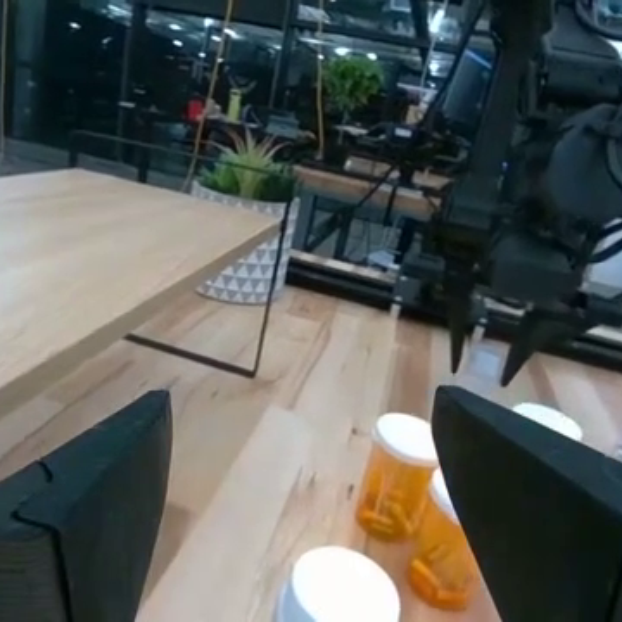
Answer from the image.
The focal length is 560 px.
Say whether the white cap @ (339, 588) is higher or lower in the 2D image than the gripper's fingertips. lower
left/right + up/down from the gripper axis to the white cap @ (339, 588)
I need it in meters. right by 0.021 meters; down by 0.100 meters
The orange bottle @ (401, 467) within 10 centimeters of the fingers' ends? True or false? false
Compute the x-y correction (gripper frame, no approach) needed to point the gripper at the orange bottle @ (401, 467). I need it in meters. right by 0.075 meters; down by 0.134 meters
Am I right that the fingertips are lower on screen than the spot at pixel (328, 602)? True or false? false
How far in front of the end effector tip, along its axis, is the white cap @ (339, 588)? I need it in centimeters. 5.4 centimeters
